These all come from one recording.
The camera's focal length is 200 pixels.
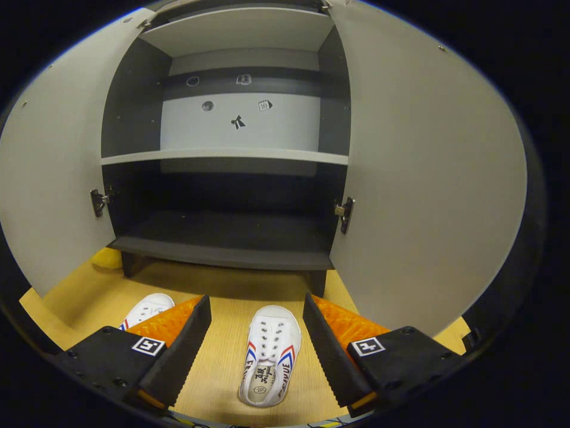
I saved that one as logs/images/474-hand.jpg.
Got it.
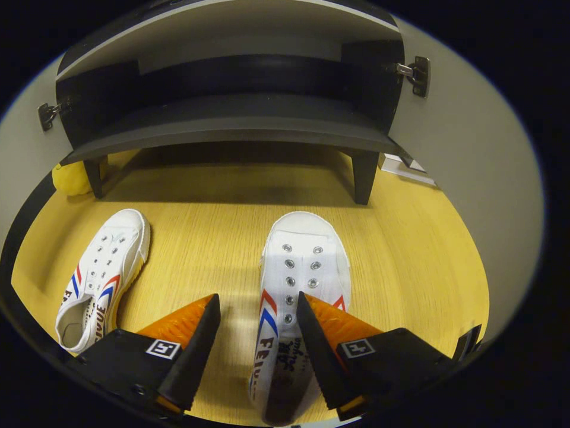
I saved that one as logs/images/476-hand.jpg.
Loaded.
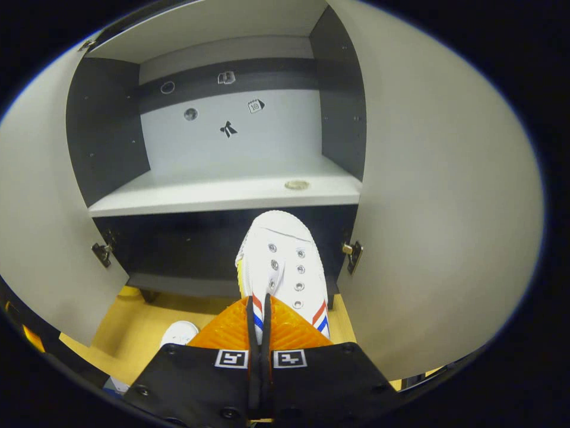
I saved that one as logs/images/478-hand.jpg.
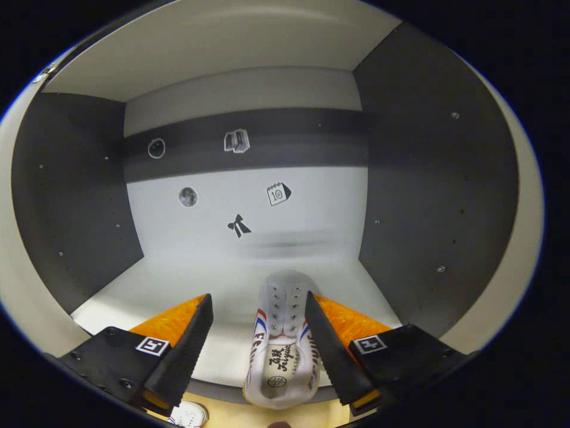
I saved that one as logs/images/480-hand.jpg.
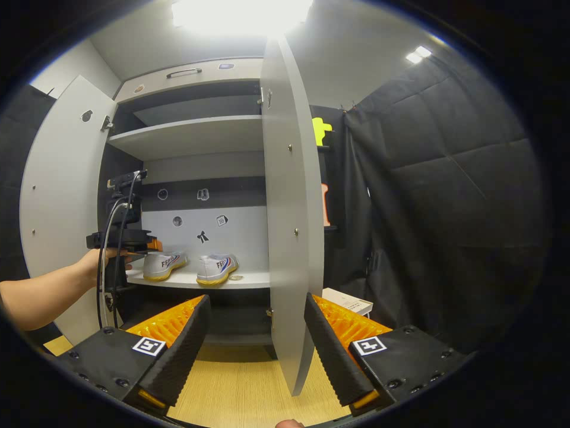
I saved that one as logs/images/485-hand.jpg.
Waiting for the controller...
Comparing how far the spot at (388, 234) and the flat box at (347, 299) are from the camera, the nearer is the flat box at (347, 299).
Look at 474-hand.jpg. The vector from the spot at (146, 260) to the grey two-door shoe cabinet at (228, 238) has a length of 25 cm.
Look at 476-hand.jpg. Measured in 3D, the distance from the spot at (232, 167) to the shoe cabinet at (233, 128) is 15 cm.
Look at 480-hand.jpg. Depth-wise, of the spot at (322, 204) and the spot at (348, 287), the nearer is the spot at (348, 287).
